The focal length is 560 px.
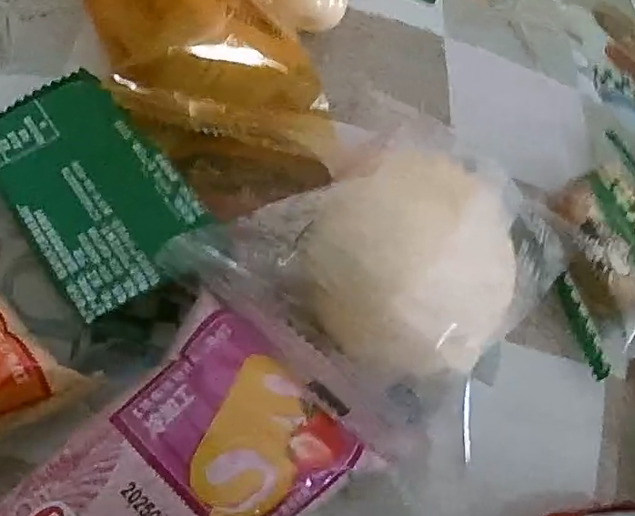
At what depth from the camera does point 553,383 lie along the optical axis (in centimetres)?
16.8

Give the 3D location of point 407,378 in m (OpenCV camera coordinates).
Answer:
(0.019, 0.024, 0.114)

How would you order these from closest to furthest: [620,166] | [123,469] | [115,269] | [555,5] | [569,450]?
[123,469]
[115,269]
[569,450]
[620,166]
[555,5]

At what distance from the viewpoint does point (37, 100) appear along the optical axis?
135 millimetres

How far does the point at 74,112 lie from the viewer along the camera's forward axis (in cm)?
13.6

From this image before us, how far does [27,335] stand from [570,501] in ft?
0.55

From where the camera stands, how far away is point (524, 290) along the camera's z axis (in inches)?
5.60

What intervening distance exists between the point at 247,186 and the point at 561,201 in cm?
10.5

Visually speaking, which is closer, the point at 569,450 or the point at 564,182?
the point at 569,450

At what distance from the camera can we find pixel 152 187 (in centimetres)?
13.2

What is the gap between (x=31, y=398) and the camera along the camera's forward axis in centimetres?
10.9

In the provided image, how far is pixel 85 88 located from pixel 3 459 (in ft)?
0.34

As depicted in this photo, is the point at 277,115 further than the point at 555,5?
No

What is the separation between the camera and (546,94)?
214mm

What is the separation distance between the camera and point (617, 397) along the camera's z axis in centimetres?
17.3

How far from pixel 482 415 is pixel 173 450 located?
0.10 meters

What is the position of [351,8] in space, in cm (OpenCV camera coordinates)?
(1.7, -9.8, 20.4)
